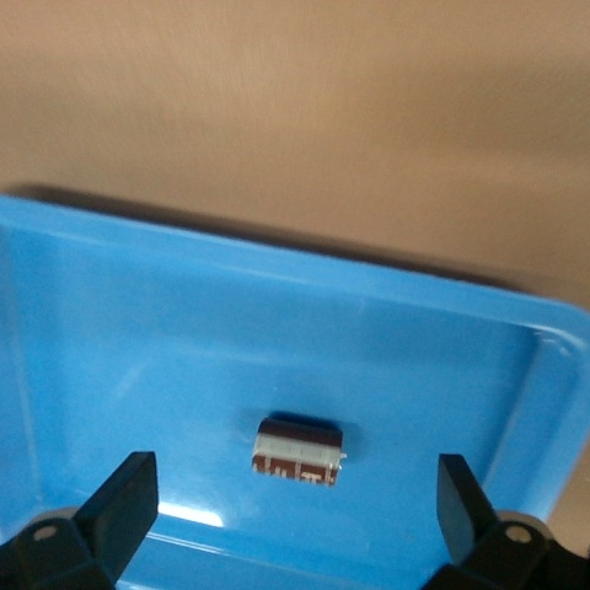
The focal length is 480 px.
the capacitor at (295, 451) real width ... 1.9 inches
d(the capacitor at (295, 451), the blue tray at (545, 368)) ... 5.3 inches
